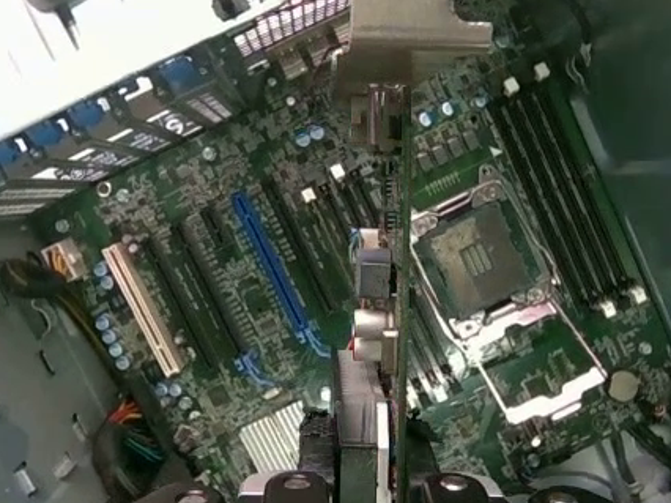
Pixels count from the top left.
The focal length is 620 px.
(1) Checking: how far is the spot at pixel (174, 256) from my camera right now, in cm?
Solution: 38.1 centimetres.
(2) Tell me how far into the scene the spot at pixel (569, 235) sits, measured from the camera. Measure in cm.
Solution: 38.4 centimetres.
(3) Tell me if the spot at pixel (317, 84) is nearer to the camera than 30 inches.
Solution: Yes.
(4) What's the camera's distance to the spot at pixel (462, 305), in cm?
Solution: 38.6 centimetres.
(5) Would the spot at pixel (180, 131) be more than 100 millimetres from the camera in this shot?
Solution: Yes.
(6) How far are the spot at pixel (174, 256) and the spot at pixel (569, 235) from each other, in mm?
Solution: 244 millimetres.
